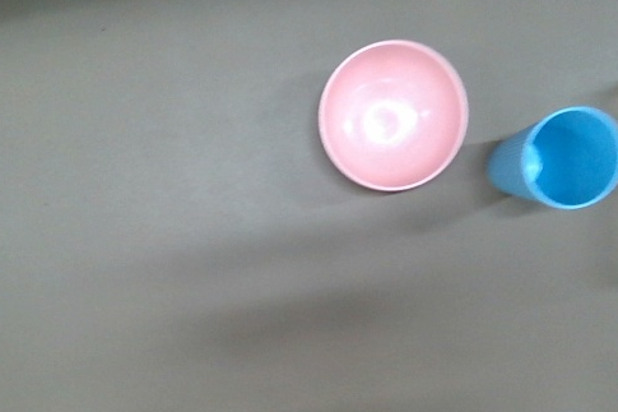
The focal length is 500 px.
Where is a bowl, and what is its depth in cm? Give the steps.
Position in the image: (394, 110)
Opposite edges: (393, 40), (393, 190)
Size in the image = 190 - 40 = 150 px
True size ≈ 13.8 cm
Depth = focal length · true size / size in the image = 500 · 13.8 / 150 = 46.0 cm
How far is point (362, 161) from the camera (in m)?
0.494
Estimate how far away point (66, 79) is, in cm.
50.7
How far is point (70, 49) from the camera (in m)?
0.504
